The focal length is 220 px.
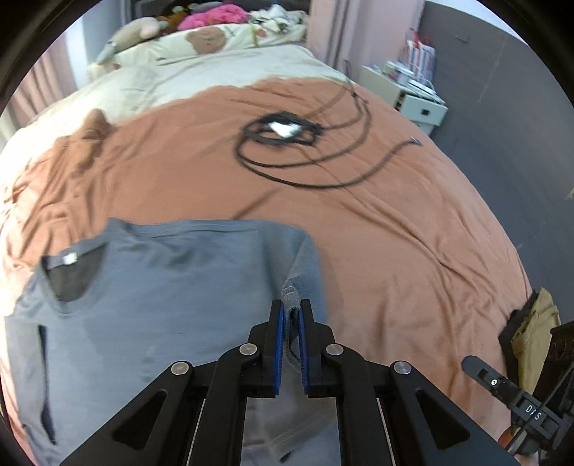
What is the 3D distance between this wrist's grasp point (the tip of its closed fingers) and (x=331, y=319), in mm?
97

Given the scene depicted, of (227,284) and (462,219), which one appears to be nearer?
(227,284)

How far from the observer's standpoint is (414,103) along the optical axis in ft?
2.599

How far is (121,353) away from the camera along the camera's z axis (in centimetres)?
16.7

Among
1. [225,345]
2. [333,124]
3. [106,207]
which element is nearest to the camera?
[225,345]

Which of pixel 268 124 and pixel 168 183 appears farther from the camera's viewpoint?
pixel 268 124

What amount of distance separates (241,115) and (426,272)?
15.67 inches

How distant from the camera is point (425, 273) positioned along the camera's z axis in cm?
24.5

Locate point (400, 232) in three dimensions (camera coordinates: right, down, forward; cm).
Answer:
(15.0, -2.2, 26.7)

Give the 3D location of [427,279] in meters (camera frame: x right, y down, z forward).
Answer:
(0.180, 0.041, 0.241)

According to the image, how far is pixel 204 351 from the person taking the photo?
183mm

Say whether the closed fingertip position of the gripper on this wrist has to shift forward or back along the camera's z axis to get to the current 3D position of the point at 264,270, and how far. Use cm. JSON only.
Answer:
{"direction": "forward", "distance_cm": 9.4}

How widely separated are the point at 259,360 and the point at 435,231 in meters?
0.310

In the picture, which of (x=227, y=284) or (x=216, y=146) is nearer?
(x=227, y=284)

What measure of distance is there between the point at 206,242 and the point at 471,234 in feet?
1.315

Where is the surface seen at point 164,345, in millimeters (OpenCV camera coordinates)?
(-123, 98, 180)

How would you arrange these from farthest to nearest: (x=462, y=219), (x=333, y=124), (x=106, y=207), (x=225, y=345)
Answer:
1. (x=333, y=124)
2. (x=462, y=219)
3. (x=106, y=207)
4. (x=225, y=345)

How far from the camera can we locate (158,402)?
0.047m

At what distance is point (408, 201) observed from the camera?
0.280 metres

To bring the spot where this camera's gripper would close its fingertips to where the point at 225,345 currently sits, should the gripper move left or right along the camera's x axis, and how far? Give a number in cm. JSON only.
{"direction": "left", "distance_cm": 5.9}

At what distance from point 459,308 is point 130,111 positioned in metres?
0.821

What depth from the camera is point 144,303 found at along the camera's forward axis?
7.74 inches

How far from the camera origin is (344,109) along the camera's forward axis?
393 millimetres

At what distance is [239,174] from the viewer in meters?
0.279

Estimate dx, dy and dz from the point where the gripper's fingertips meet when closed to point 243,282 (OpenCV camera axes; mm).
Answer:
(-45, 0, 87)

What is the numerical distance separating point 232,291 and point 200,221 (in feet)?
0.301

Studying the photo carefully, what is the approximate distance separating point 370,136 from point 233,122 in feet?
0.802
